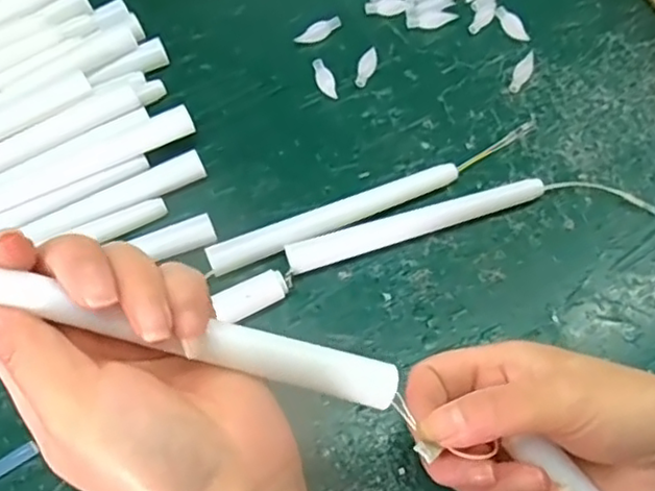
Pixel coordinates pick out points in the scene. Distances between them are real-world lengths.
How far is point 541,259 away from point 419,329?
3.23 inches

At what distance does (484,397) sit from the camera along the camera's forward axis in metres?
0.245

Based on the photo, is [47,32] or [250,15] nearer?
[47,32]

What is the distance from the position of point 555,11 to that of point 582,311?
0.702 ft

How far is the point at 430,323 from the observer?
364 mm

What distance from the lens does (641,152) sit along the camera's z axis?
41.1 cm

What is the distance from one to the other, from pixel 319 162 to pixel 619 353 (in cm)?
20.2

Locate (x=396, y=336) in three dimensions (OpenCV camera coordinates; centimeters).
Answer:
(3.7, 4.9, 36.1)

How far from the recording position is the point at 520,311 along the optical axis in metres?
0.366

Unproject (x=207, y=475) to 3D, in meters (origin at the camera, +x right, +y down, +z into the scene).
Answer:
(-0.036, 0.069, 0.196)

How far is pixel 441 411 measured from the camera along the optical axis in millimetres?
250

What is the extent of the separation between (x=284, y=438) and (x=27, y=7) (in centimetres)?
34.5

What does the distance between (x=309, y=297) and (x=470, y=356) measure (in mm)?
118

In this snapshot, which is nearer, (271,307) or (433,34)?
(271,307)

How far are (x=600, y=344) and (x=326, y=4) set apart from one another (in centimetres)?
28.4

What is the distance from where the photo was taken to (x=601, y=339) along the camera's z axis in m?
0.357

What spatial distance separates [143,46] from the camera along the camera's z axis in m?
0.436

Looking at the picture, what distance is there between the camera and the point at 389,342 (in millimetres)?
359

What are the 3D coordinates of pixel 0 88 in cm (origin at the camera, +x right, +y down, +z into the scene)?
(-19.7, -9.4, 41.5)

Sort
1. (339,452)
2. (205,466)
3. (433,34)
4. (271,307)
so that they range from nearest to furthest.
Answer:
(205,466) → (339,452) → (271,307) → (433,34)

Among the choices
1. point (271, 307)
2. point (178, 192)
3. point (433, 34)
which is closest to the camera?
point (271, 307)

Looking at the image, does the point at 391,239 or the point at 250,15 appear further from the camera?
the point at 250,15

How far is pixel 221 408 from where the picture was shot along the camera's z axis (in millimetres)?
217
